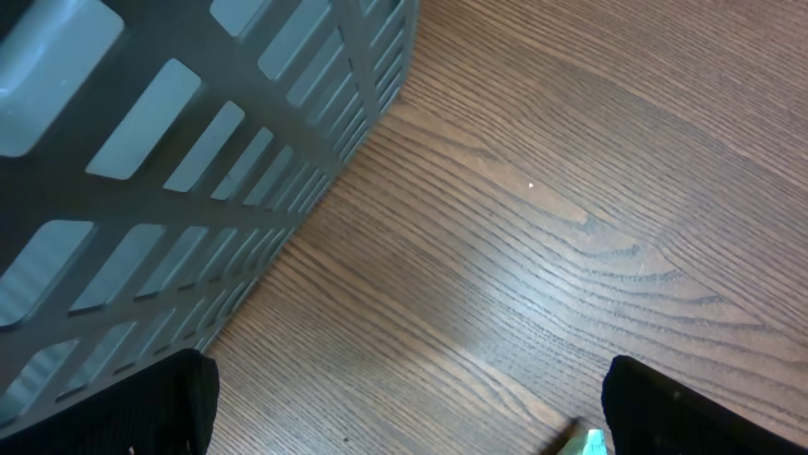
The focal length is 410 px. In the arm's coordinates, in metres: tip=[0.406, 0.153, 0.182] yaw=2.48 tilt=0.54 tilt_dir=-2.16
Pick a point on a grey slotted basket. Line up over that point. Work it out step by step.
Grey slotted basket: at (225, 162)
Spot straight below the gripper: (417, 301)
Offset right in the image ≈ -0.060 m
Offset up in the image ≈ 0.057 m
Image right, in the arm's axes = (cos(yaw), sin(yaw)) = (cos(2.48), sin(2.48)) = (-0.789, 0.614)
Image up, in the arm's axes = (-sin(yaw), cos(yaw)) = (-0.614, -0.789)
Move = offset right × image right + offset up × image up = -0.060 × (-0.789, 0.614) + 0.057 × (-0.614, -0.789) = (0.012, -0.082) m
New position = tip + move = (0.406, 0.153) + (0.012, -0.082) = (0.418, 0.071) m
Length of the move = √(0.012² + (-0.082)²) = 0.083 m
Lined up to begin with (within 0.02 m)? 0.083 ≥ 0.02, so no
